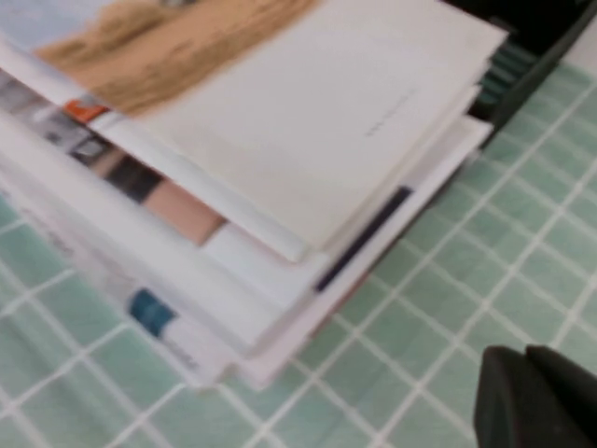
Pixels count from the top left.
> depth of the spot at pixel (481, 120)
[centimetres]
34.1
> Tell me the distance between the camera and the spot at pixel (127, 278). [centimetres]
23.7
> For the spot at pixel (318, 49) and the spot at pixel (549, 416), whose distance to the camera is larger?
spot at pixel (318, 49)
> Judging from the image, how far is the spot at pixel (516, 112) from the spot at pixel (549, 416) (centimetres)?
44.5
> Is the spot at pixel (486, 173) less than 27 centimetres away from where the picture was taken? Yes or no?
No
